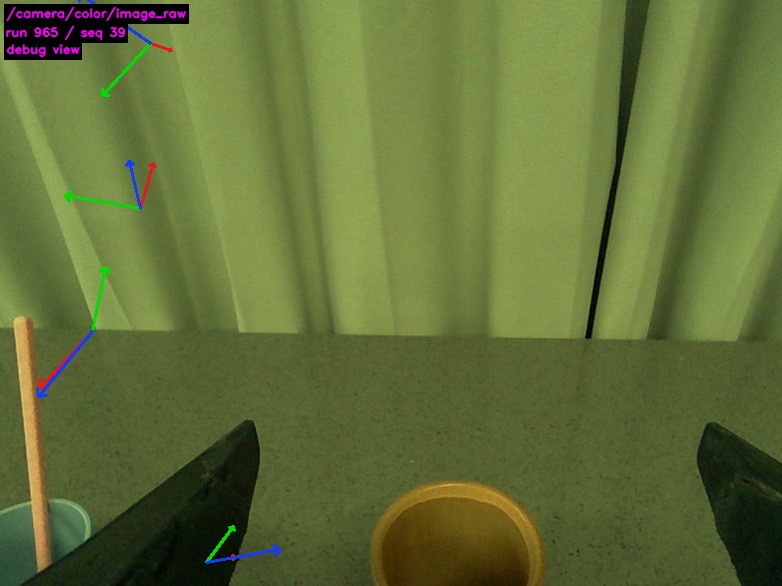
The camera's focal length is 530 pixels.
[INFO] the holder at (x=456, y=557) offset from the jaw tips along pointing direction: 11.7 centimetres.
